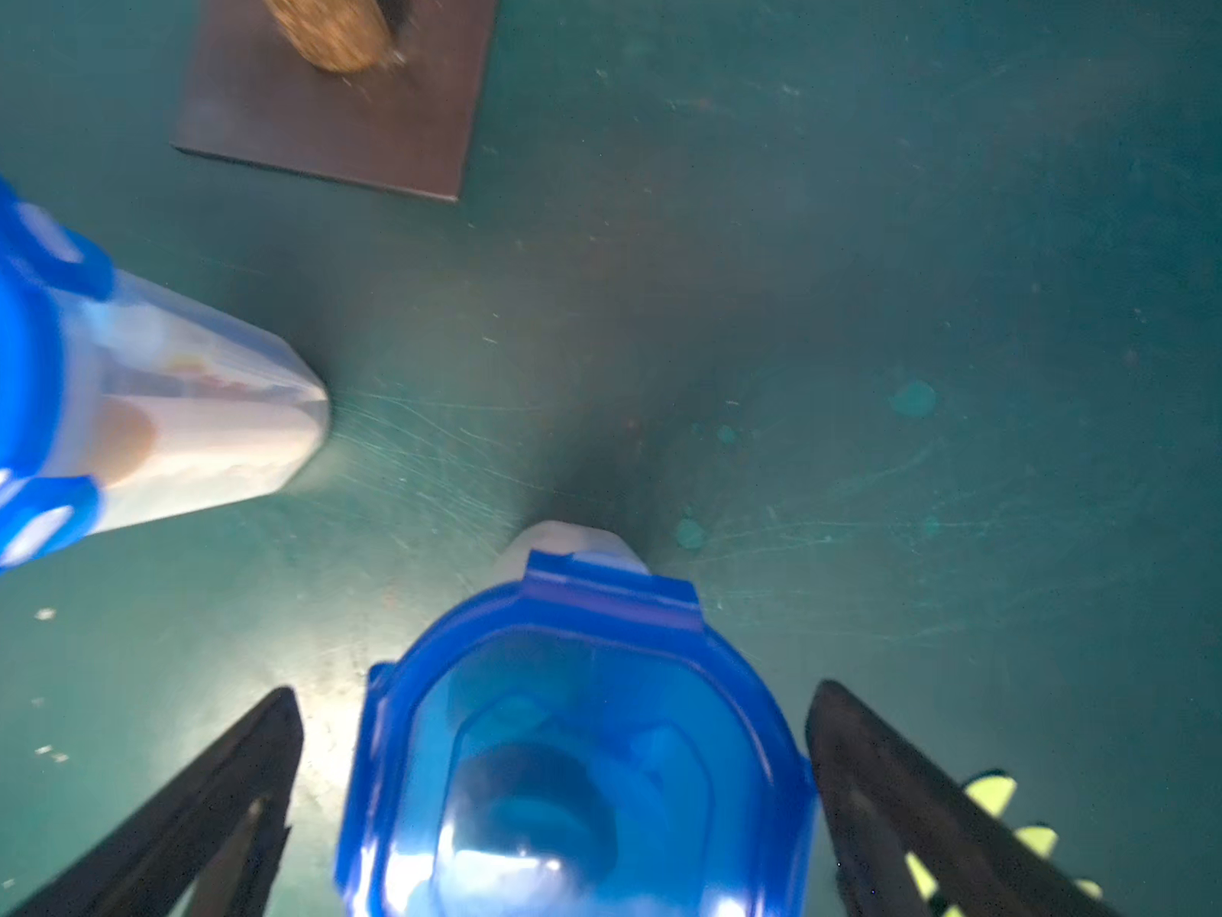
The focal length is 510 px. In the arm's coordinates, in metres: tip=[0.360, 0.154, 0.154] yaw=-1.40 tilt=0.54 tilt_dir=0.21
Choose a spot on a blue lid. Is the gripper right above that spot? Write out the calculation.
Blue lid: at (579, 766)
Going straight down, the gripper lands at: (545, 723)
Offset right in the picture ≈ 0.006 m
Offset up in the picture ≈ -0.004 m
Picture right, in the arm's axes = (cos(yaw), sin(yaw)) = (cos(-1.40), sin(-1.40)) = (0.170, -0.985)
Picture up, in the arm's axes = (-sin(yaw), cos(yaw)) = (0.985, 0.170)
Move = offset right × picture right + offset up × picture up = 0.006 × (0.170, -0.985) + (-0.004) × (0.985, 0.170) = (-0.003, -0.007) m
Goal = tip + move = (0.360, 0.154) + (-0.003, -0.007) = (0.357, 0.147) m
Distance to move = √((-0.003)² + (-0.007)²) = 0.008 m
Lined up (within 0.02 m)? 0.008 < 0.02, so yes
